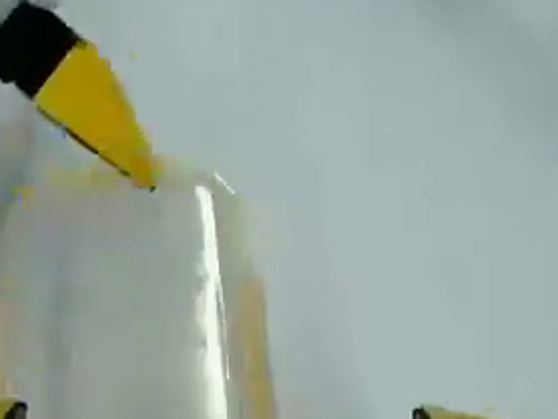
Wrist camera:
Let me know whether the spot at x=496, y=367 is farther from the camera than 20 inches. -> no
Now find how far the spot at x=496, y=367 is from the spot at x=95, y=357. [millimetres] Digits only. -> 231
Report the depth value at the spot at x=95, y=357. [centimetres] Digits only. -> 20.3
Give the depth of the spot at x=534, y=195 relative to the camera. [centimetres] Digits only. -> 28.5
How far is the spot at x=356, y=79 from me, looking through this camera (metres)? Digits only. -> 0.328
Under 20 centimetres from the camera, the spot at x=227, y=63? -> no
